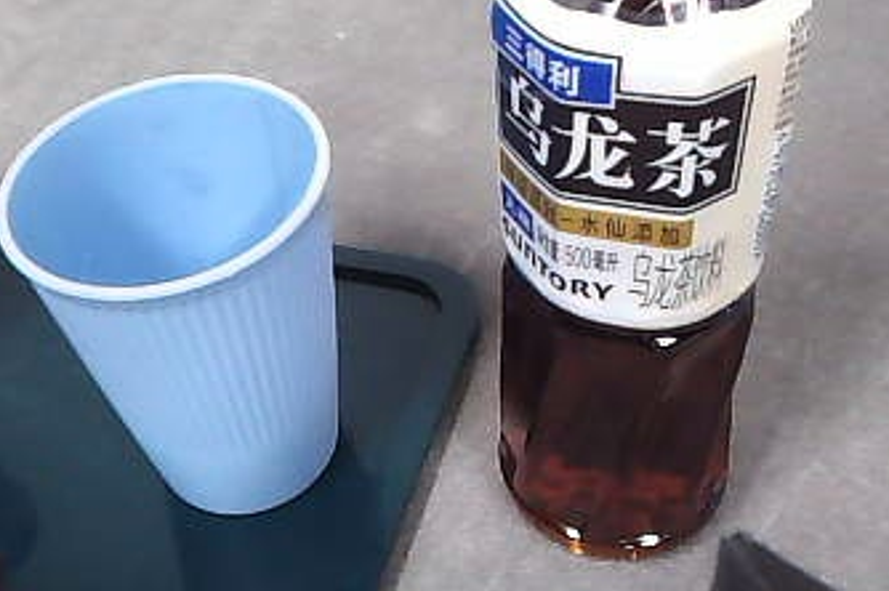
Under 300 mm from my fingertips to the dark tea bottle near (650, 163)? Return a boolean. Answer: true
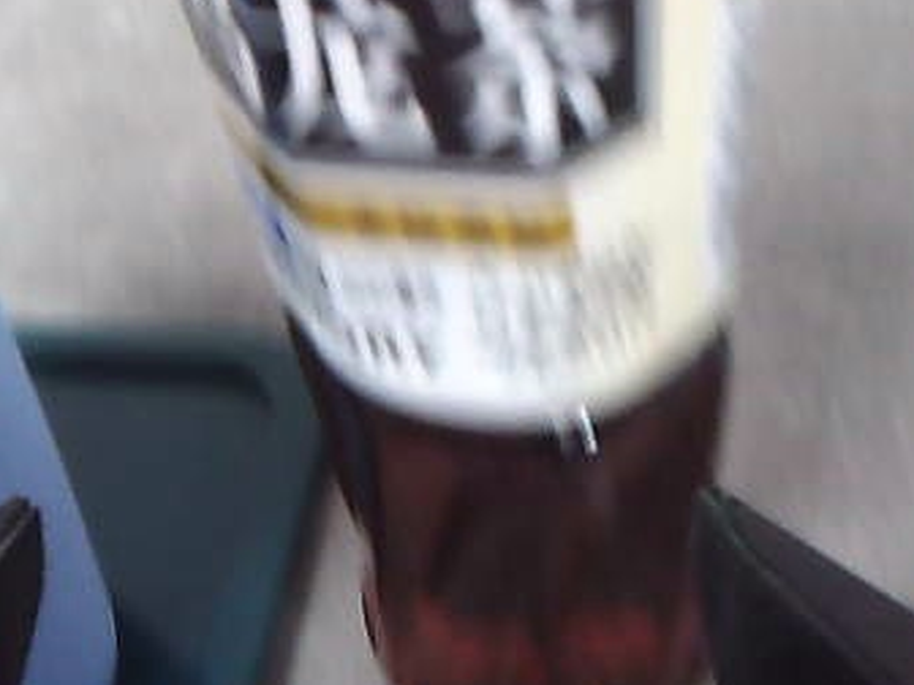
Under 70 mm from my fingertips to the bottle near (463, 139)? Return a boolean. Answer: true
